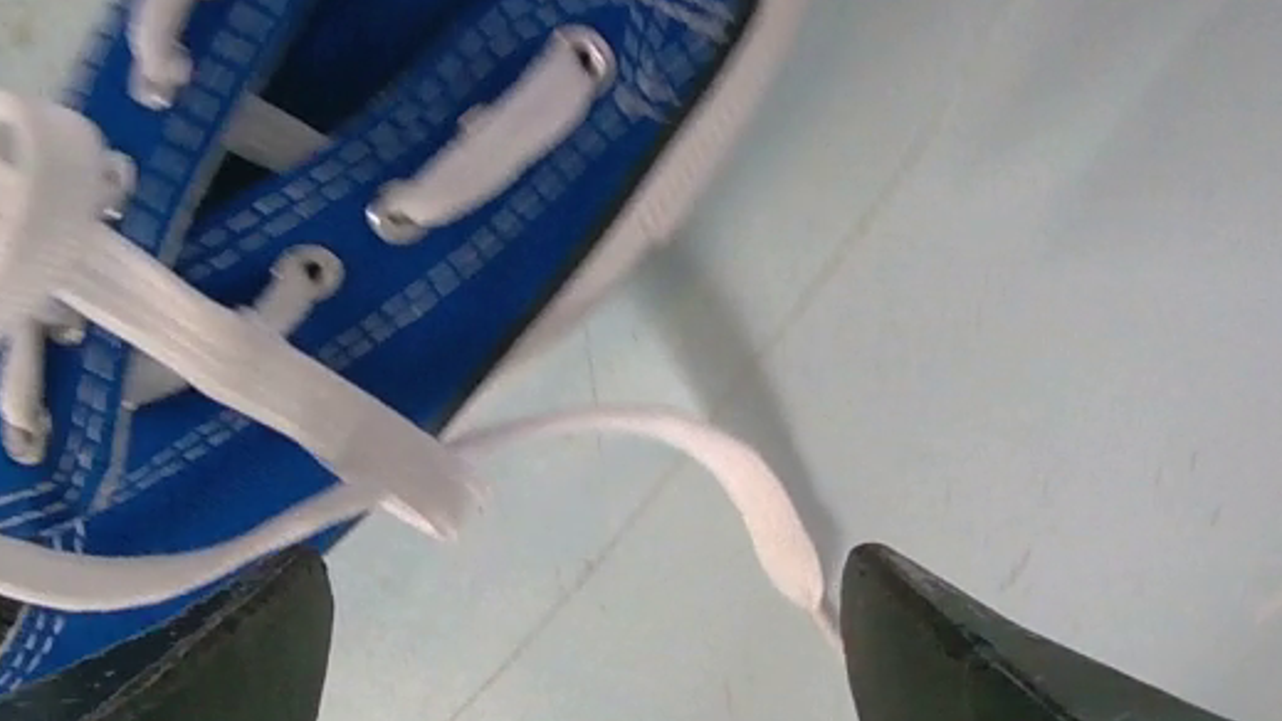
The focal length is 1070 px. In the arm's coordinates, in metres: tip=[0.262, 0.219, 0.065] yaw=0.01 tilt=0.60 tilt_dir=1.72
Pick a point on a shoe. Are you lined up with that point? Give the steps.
Shoe: pixel (396, 122)
Where the gripper would land, going straight down: (612, 440)
Gap right in the picture ≈ -0.025 m
Gap up in the picture ≈ 0.060 m
Picture right, in the arm's axes = (cos(yaw), sin(yaw)) = (cos(0.01), sin(0.01)) = (1.000, 0.010)
Picture up, in the arm's axes = (-sin(yaw), cos(yaw)) = (-0.010, 1.000)
Move = gap right × picture right + gap up × picture up = -0.025 × (1.000, 0.010) + 0.060 × (-0.010, 1.000) = (-0.026, 0.060) m
Target = tip + move = (0.262, 0.219) + (-0.026, 0.060) = (0.236, 0.279) m
Distance to move = √((-0.026)² + 0.060²) = 0.065 m
Lined up (within 0.02 m)? 0.065 ≥ 0.02, so no
